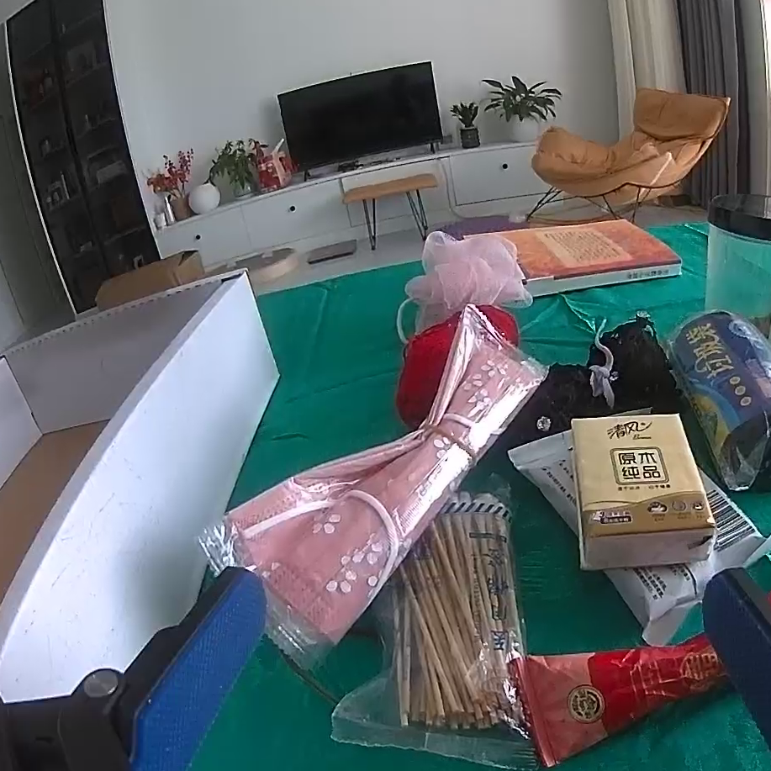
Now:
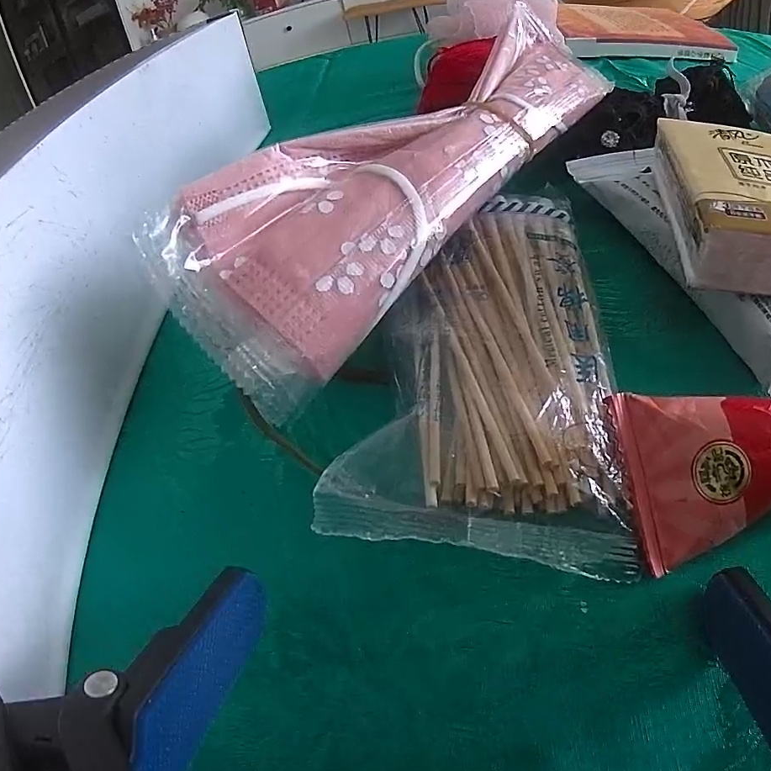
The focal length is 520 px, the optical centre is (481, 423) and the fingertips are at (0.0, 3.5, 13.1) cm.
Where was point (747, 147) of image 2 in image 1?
[636, 442]
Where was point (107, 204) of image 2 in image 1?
[163, 482]
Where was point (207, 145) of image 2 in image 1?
[229, 410]
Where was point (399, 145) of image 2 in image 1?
[377, 469]
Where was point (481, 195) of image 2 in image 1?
[436, 507]
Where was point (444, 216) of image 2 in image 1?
[409, 531]
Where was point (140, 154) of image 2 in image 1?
[182, 432]
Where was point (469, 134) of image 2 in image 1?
[426, 460]
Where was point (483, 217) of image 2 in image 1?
[441, 518]
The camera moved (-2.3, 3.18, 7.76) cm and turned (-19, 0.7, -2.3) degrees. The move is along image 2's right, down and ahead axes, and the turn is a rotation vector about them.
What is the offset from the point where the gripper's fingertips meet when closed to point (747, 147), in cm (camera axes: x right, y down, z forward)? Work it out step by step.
In image 1: (636, 442)
Lens distortion: too large to triangulate
Depth: about 14.5 cm
Right of the camera: about 9.2 cm
Down from the camera: about -9.6 cm
Offset = (right, down, depth) - fingertips = (9.2, -9.6, 14.5) - (0.0, 3.5, 13.1) = (9.2, -13.1, 1.4) cm
Would closing now pinch that exact spot? no
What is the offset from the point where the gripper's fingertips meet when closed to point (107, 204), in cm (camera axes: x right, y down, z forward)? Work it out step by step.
In image 1: (163, 482)
Lens distortion: too large to triangulate
Depth: about 14.8 cm
Right of the camera: about -14.4 cm
Down from the camera: about -8.4 cm
Offset = (right, down, depth) - fingertips = (-14.4, -8.4, 14.8) - (0.0, 3.5, 13.1) = (-14.4, -11.9, 1.7) cm
Would closing now pinch that exact spot? no
